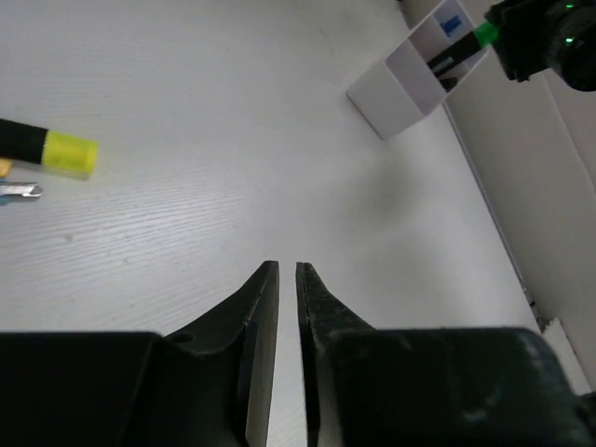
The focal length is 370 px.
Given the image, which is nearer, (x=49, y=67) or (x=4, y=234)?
(x=4, y=234)

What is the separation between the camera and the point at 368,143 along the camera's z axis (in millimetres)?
503

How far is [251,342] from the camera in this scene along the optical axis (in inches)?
3.24

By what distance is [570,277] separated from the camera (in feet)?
2.159

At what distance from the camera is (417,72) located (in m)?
0.479

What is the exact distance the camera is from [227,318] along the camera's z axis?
87mm

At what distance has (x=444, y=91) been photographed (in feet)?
1.576

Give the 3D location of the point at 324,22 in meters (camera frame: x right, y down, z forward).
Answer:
(0.035, -0.301, 0.529)

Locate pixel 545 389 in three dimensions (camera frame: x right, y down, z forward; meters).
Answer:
(0.021, 0.014, 0.031)

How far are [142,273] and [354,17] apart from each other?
1.725 feet

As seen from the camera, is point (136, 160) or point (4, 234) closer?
point (4, 234)

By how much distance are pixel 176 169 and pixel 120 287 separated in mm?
113

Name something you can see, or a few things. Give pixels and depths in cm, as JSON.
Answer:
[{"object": "yellow-ended highlighter", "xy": [47, 149], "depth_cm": 25.1}, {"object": "counter", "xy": [233, 186], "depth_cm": 35.1}]

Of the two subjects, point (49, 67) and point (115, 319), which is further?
point (49, 67)

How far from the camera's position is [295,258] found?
37.1 cm

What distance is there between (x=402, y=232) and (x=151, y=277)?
330 millimetres

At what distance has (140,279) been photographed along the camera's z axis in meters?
0.277

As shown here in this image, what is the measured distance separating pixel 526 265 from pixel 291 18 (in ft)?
2.028
